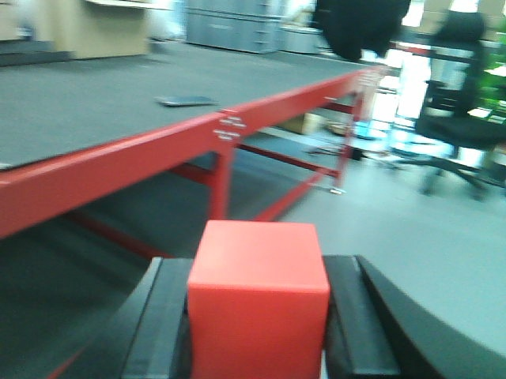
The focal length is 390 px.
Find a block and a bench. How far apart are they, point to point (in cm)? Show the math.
Block: pixel (258, 293), depth ≈ 9.1 cm
Bench: pixel (96, 169), depth ≈ 78.3 cm
Offset across the image ≈ 31.6 cm
Depth offset = 78.3 − 9.1 = 69.2 cm
Straight-line distance = √(offset across the image² + depth offset²) = √(31.6² + 69.2²) = 76.1 cm
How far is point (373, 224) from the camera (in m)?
2.188
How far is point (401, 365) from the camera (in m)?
0.075
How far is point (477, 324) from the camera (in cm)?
154.4
